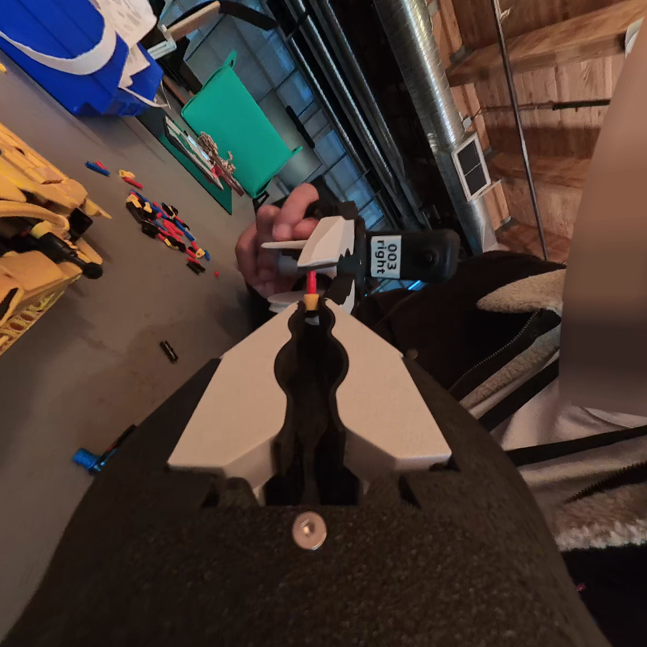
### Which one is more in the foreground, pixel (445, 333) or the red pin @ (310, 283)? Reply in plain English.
Of pixel (445, 333) and the red pin @ (310, 283), the lower depth value goes to the red pin @ (310, 283).

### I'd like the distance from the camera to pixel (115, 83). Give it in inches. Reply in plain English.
Looking through the camera, pixel (115, 83) is about 12.7 inches away.

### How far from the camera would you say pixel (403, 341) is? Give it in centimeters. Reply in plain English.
Pixel (403, 341) appears at a camera distance of 37.2 centimeters.

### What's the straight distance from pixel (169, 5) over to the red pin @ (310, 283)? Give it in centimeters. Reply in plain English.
The distance from pixel (169, 5) to the red pin @ (310, 283) is 770.2 centimeters.

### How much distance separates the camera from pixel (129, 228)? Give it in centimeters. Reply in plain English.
Pixel (129, 228) appears at a camera distance of 27.7 centimeters.

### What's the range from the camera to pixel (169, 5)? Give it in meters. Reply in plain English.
Measured from the camera, pixel (169, 5) is 4.982 meters away.

